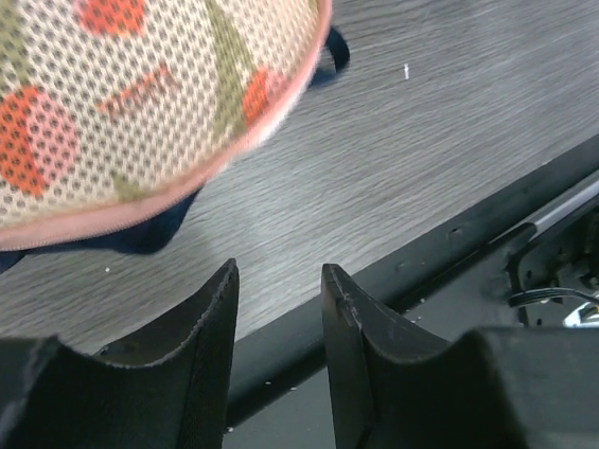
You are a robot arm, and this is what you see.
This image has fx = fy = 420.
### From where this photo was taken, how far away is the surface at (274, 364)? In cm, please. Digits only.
22.1

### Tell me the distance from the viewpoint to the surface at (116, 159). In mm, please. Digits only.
112

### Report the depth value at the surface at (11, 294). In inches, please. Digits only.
6.1

